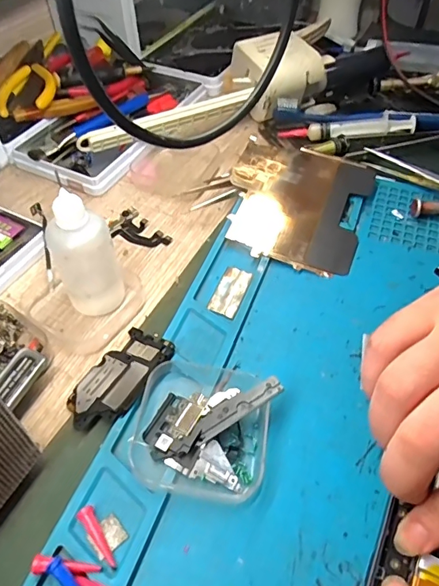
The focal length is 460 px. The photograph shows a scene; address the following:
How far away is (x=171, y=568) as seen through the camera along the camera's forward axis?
0.196m

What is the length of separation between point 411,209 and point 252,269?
0.428 ft

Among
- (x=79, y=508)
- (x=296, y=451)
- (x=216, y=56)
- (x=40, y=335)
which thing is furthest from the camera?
(x=216, y=56)

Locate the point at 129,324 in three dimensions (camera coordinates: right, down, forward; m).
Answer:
(-0.056, 0.020, 0.285)

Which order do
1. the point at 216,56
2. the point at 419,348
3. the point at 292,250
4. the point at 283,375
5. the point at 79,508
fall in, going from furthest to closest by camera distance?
the point at 216,56 → the point at 292,250 → the point at 283,375 → the point at 79,508 → the point at 419,348

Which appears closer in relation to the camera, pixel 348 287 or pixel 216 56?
pixel 348 287

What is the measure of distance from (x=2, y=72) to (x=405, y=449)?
18.16 inches

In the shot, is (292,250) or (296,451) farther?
(292,250)

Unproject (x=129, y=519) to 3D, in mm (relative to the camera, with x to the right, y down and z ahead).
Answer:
(-41, 102, 207)

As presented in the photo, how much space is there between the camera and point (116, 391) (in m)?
0.242

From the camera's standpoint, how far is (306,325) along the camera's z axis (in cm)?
27.7

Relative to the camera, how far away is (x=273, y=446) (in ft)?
0.751

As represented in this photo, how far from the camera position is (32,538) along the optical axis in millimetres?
208

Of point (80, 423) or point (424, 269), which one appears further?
point (424, 269)

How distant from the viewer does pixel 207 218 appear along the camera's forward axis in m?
0.347

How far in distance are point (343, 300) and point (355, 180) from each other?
11.5 cm

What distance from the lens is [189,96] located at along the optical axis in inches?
17.91

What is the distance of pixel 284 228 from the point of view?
31.6 cm

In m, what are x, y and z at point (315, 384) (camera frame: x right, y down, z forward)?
(0.053, 0.050, 0.251)

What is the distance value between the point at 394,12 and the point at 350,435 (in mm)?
1237

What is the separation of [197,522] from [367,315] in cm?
15.1

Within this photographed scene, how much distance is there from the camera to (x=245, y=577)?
19.4 cm

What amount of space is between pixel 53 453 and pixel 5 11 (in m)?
0.419
